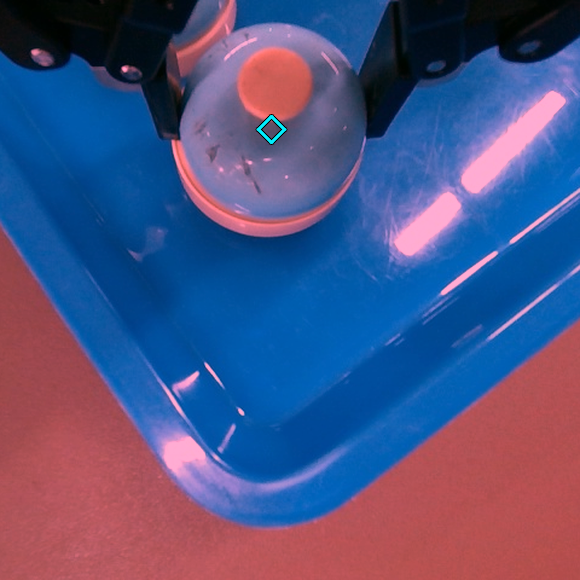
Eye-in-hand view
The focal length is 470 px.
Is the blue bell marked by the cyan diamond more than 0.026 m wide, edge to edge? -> Yes
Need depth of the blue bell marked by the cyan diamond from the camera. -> Roughly 0.127 m
